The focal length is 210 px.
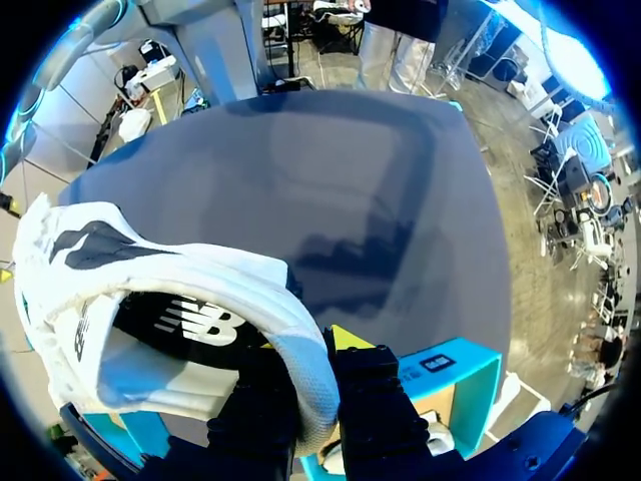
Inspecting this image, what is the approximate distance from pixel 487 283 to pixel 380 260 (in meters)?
0.31

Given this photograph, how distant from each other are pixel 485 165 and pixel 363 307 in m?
0.53

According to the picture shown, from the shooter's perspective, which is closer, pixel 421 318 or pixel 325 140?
pixel 421 318

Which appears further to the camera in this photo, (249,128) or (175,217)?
(249,128)

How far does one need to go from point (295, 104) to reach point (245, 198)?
264 millimetres

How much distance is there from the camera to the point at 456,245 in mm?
400

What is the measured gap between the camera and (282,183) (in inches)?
15.56

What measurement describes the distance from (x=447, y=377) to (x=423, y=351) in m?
0.12

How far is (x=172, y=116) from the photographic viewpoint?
123.3 centimetres

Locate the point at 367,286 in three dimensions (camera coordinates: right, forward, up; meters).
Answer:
(0.089, 0.378, -0.074)

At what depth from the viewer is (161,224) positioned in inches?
14.58

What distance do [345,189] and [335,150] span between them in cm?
9.2

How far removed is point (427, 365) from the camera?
29.9cm

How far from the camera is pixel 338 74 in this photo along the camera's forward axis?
1366 mm

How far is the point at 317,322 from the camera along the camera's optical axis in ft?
1.20

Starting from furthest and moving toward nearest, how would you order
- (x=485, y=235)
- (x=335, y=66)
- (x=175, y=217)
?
(x=335, y=66)
(x=485, y=235)
(x=175, y=217)

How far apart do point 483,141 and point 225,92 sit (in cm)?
213.5

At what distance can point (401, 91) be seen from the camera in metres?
0.85

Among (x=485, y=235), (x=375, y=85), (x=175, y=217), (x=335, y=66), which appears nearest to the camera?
(x=175, y=217)

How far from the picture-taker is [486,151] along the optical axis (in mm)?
1375

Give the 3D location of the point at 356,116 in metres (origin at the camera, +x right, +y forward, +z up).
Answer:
(0.088, 0.428, 0.303)

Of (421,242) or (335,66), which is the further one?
(335,66)

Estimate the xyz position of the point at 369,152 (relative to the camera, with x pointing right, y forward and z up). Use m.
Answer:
(0.108, 0.415, 0.199)
